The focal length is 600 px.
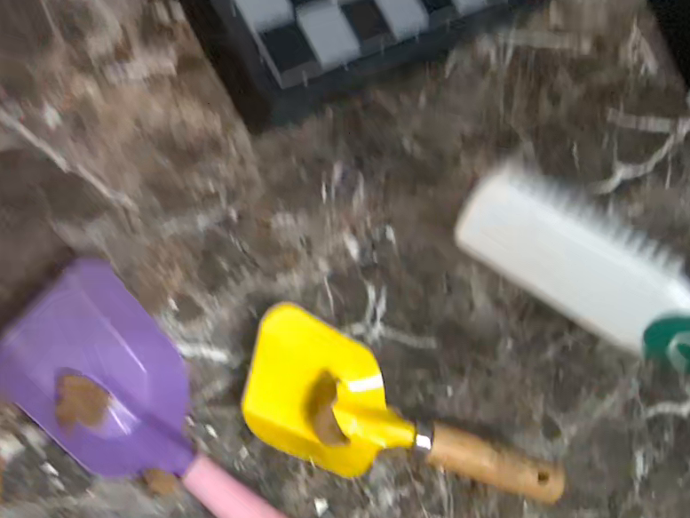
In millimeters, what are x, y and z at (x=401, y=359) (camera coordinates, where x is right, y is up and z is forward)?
(30, -58, 368)

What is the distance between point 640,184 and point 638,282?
32.3cm

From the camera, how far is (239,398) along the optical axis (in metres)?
0.30

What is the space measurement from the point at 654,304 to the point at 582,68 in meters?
0.35

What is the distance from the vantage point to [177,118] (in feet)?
1.11

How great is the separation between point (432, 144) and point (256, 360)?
0.21 m

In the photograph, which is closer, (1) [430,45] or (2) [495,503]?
(2) [495,503]

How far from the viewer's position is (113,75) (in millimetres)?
326

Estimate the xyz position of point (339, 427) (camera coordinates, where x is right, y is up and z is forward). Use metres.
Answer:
(-0.005, -0.084, 0.314)

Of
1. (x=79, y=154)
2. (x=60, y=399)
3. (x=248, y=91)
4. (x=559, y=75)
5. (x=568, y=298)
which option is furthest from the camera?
(x=559, y=75)

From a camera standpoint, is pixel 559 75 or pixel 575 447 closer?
pixel 575 447

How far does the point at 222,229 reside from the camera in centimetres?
33.1

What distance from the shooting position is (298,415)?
0.989 feet

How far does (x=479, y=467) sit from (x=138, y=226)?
0.22 meters

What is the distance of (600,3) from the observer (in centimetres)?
60.7

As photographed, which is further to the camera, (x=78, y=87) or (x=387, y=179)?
(x=387, y=179)

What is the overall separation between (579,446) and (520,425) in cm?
5.0

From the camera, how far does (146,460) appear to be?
25.9cm

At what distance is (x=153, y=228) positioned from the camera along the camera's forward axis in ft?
1.01

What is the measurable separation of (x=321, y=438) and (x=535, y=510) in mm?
160

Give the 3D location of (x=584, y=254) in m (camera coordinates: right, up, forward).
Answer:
(0.089, -0.001, 0.264)

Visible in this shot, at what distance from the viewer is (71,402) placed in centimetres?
24.2

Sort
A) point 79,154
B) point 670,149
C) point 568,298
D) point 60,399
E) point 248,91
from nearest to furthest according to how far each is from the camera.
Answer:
1. point 60,399
2. point 568,298
3. point 79,154
4. point 248,91
5. point 670,149
